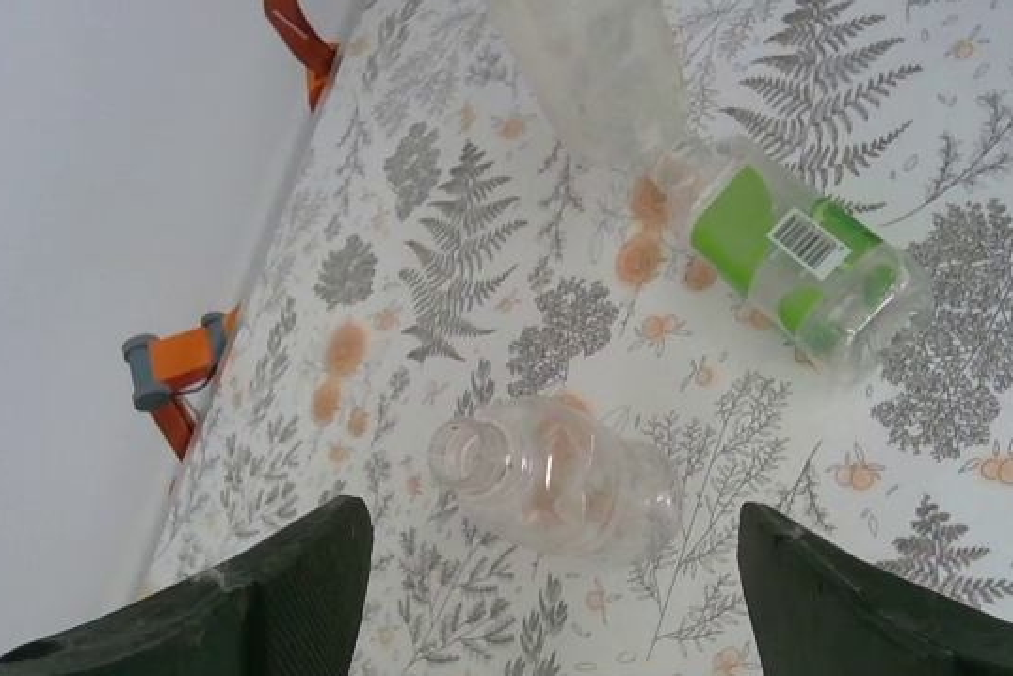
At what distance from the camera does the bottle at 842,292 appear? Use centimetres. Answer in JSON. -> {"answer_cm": 30.5}
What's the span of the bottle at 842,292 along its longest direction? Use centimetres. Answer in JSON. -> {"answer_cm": 14.7}
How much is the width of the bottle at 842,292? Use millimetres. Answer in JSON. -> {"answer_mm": 54}
